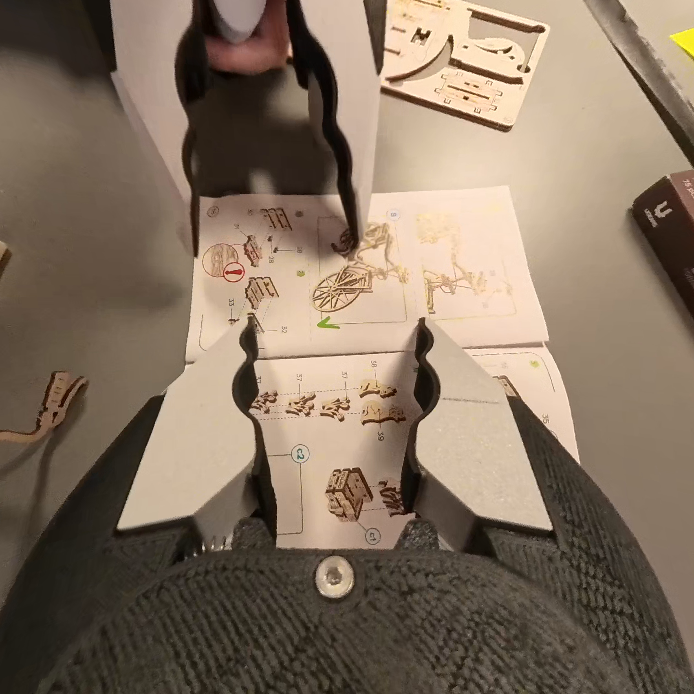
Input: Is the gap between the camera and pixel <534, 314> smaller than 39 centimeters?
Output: Yes.
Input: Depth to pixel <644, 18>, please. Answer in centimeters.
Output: 22.2 centimeters.
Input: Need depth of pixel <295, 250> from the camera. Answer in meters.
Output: 0.165 meters.
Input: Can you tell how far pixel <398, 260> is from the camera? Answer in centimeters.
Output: 16.5 centimeters.
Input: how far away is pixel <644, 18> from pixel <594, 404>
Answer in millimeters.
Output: 265 millimeters.
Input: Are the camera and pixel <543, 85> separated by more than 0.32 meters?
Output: No.
